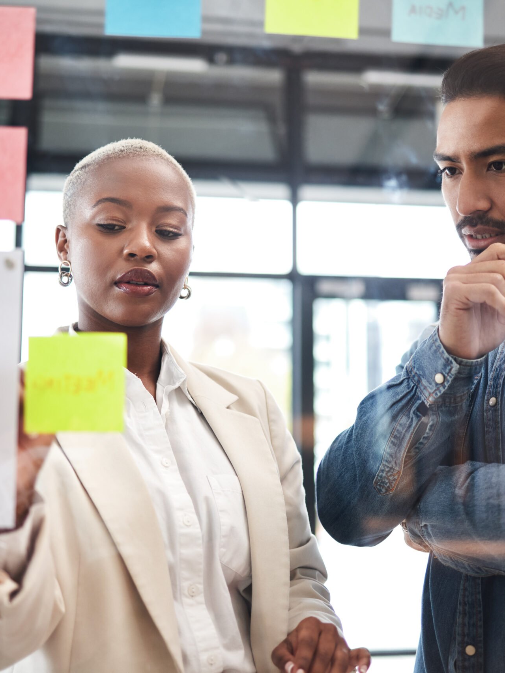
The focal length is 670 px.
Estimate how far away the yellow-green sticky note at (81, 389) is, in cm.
69.7
